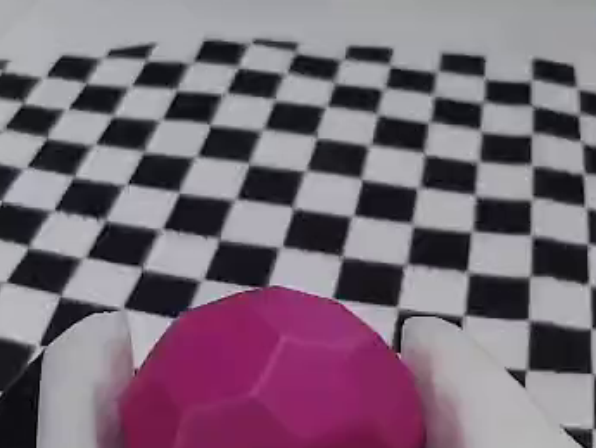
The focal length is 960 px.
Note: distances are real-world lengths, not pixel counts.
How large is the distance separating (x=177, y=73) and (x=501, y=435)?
313 millimetres

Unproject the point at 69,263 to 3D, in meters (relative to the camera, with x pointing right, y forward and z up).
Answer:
(-0.072, 0.295, -0.013)

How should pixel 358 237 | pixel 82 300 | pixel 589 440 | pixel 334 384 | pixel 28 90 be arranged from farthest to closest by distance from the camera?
pixel 28 90 → pixel 358 237 → pixel 82 300 → pixel 589 440 → pixel 334 384

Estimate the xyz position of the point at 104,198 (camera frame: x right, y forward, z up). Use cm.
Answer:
(-6.6, 32.2, 0.9)

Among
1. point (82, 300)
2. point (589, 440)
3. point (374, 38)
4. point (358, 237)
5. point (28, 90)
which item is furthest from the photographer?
point (374, 38)

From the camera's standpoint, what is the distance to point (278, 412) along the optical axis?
0.314ft

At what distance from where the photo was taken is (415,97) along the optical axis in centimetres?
37.4

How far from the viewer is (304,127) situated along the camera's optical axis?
0.356 m

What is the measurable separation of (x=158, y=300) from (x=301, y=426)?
19.4cm

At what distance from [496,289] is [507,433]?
20.8 cm

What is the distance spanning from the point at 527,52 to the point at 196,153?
0.525ft

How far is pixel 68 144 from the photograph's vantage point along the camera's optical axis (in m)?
0.344

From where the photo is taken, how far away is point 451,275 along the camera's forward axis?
0.297m

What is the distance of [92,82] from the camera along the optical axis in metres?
0.378

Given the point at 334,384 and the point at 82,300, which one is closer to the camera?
the point at 334,384

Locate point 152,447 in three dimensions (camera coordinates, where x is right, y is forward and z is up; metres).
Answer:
(-0.016, 0.100, -0.024)

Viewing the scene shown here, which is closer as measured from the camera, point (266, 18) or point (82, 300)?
point (82, 300)

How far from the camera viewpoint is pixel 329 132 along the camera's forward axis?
0.354m

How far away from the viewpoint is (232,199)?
0.322 m

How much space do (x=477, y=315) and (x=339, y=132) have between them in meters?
0.102

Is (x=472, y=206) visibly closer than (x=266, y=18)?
Yes

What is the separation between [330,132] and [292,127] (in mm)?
14

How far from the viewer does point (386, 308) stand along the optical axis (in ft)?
0.935
